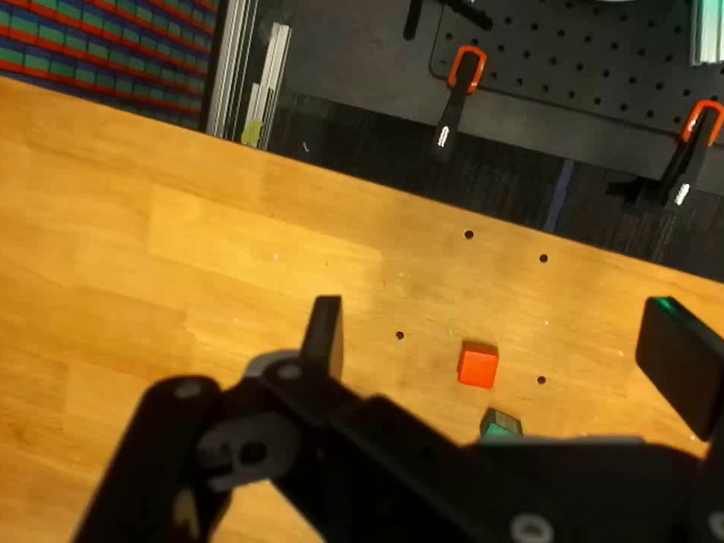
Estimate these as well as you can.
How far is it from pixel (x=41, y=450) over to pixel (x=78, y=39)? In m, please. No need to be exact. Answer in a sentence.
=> The distance of pixel (x=41, y=450) from pixel (x=78, y=39) is about 0.55 m.
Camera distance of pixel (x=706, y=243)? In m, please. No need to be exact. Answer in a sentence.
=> From the lens, pixel (x=706, y=243) is about 1.37 m away.
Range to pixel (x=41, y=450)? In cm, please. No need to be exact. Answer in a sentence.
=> Pixel (x=41, y=450) appears at a camera distance of 73 cm.
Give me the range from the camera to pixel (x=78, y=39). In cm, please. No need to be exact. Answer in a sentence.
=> The range from the camera to pixel (x=78, y=39) is 78 cm.
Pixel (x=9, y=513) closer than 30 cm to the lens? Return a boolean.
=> False
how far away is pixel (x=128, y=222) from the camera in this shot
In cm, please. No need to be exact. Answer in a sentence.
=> Pixel (x=128, y=222) sits 65 cm from the camera.
